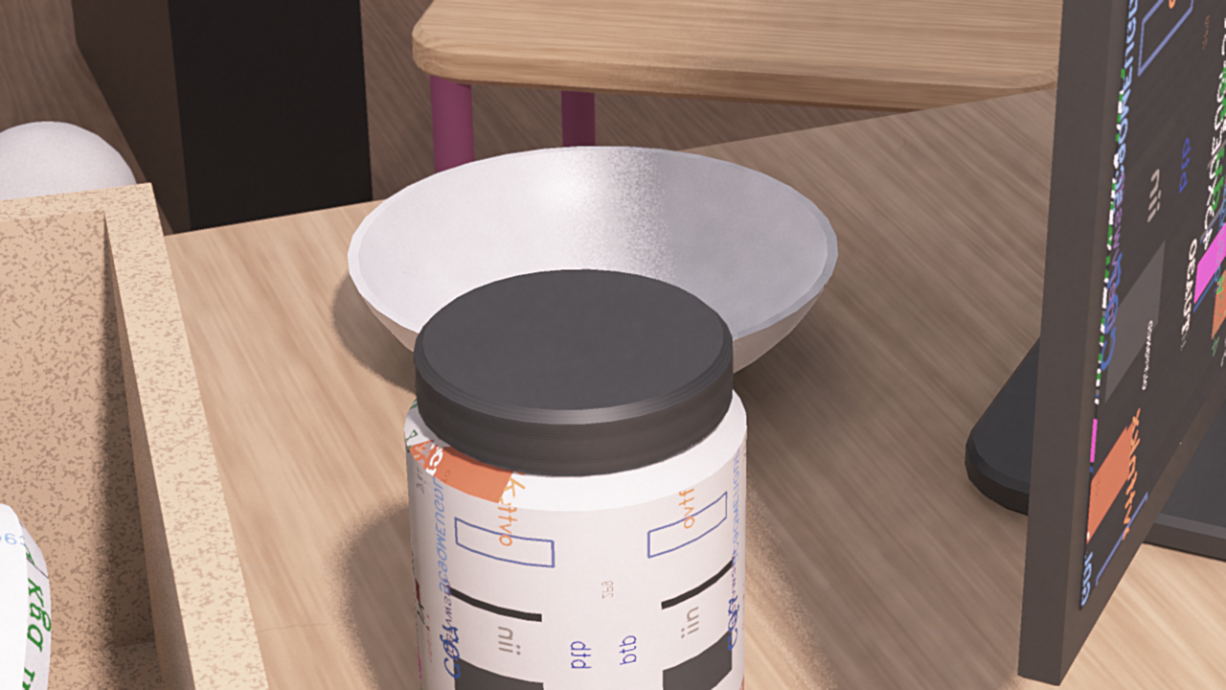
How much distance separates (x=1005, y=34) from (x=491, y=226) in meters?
0.991

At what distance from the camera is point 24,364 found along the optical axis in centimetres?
60.7

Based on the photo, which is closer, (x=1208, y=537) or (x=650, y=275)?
(x=1208, y=537)

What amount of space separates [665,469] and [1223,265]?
121 mm

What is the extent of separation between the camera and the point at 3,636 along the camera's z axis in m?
0.461

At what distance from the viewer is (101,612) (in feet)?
2.105

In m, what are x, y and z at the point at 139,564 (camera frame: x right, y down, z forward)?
(-0.114, 0.053, 0.638)

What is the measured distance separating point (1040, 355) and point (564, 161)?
391 millimetres

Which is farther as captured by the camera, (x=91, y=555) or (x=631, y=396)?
(x=91, y=555)

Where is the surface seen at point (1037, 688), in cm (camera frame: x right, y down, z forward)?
(10.1, 8.2, 63.1)

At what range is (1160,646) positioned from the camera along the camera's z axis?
2.118 ft

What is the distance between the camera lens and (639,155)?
82.6 centimetres

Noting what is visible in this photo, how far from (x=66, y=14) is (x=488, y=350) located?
2.655m

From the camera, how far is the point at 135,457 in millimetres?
607

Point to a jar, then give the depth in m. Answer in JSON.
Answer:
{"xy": [578, 489], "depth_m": 0.521}

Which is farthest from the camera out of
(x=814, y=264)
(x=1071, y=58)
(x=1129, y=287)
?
(x=814, y=264)

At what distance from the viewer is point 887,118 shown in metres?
0.933

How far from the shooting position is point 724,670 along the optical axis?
22.00 inches
